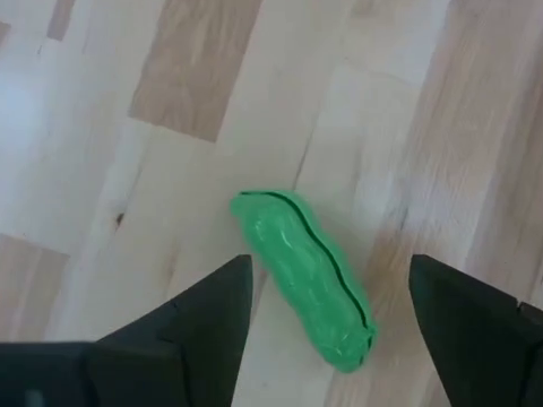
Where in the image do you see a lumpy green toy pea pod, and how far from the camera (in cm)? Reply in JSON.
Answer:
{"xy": [302, 277], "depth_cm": 14.9}

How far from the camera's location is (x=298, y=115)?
0.585ft

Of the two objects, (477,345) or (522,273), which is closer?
(477,345)

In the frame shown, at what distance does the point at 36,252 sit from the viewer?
19.0 centimetres

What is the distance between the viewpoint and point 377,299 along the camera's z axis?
0.171 meters

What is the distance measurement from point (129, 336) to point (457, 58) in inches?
7.17

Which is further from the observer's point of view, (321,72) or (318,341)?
(321,72)

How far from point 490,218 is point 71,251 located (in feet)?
0.667

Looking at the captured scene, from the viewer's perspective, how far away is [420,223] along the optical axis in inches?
6.71

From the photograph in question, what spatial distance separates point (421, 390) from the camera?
16.7 cm

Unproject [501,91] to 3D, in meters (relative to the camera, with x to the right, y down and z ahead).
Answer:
(0.111, -0.054, 0.169)

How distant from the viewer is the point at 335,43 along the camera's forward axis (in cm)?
17.8

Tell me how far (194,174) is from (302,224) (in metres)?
0.063

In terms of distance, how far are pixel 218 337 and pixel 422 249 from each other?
0.412ft

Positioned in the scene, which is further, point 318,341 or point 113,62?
point 113,62

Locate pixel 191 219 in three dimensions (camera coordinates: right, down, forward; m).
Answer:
(-0.038, 0.008, 0.182)

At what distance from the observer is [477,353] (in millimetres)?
71

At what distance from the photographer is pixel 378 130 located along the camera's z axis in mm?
174
